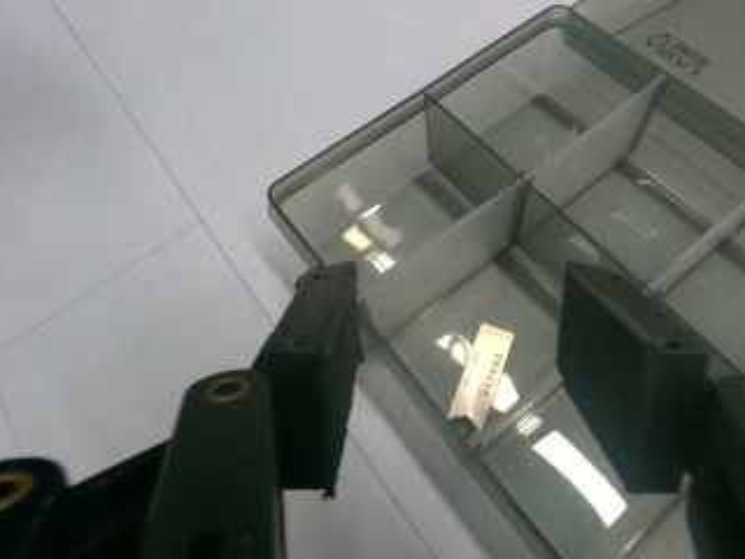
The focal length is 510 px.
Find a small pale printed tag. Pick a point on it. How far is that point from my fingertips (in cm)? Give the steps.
Where the fingertips would meet: at (453, 308), depth ≈ 11.2 cm
Small pale printed tag: at (480, 371), depth ≈ 16.8 cm
Ahead = object depth − fingertip depth = 16.8 − 11.2 = 5.6 cm
Right of the fingertips ≈ 1.3 cm
Down from the fingertips ≈ 2.4 cm
Total distance = √(ahead² + right² + down²) = √(5.6² + 1.3² + 2.4²) = 6.2 cm
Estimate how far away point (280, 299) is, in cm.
18.8
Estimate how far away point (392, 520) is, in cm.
15.3
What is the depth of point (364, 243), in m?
0.194
